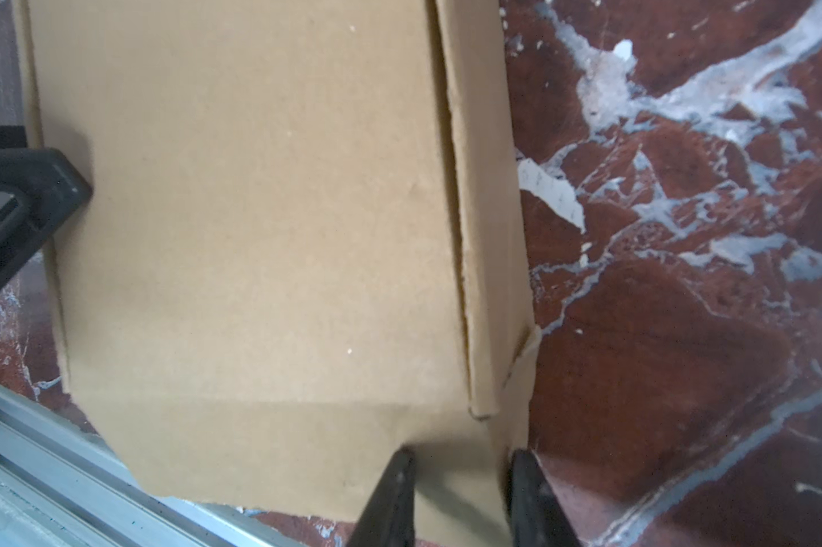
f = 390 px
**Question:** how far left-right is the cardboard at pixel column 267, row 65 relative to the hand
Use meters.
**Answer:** left: 0.047

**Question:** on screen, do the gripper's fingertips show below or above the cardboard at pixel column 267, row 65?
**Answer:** below

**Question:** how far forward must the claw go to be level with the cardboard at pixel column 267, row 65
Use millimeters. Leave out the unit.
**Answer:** 38

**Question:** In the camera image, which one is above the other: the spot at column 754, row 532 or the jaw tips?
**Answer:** the jaw tips

